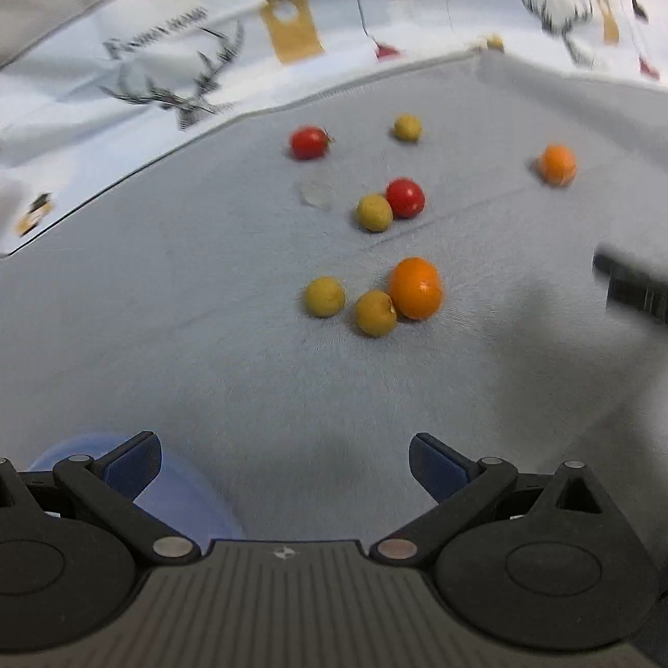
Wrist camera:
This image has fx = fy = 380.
Suppose the image is cut in two down the middle and only the left piece is saved. Is the part of the grey cloth seen at x=157, y=312 in the saved piece?
Answer: yes
If you ran np.flipud on the photo, which side would the grey cloth seen at x=157, y=312 appear on, right or left?
Answer: left
If this photo were printed on thin paper and viewed from the front, which side would the printed deer-pattern cloth seen at x=128, y=79 be on, left or right?
Answer: left
